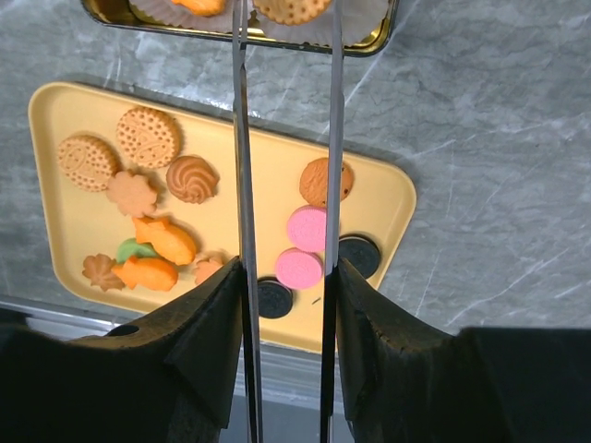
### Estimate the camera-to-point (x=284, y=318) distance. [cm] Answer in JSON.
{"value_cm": 37.9}

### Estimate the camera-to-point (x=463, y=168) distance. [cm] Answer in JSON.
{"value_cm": 28.5}

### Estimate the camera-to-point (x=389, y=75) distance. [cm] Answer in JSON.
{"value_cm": 25.4}

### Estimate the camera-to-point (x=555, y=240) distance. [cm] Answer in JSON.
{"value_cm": 31.2}

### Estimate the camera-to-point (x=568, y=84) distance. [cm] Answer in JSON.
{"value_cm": 24.8}

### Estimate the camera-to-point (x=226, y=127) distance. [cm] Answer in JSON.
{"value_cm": 27.9}

